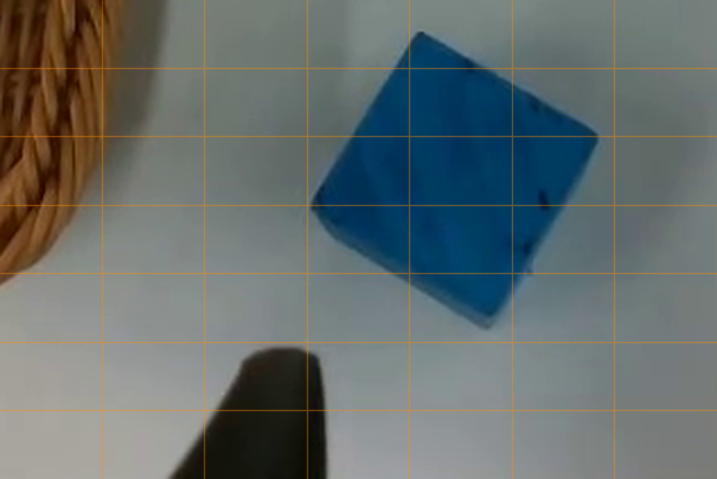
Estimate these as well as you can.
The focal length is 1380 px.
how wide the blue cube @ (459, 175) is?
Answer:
about 49 millimeters
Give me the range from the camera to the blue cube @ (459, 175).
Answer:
about 318 millimeters
